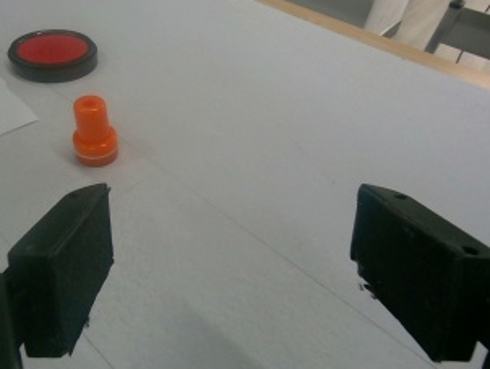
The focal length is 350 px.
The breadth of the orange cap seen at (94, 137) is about 0.023 m.
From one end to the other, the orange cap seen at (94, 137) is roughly 0.041 m.
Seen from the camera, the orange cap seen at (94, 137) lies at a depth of 0.201 m.
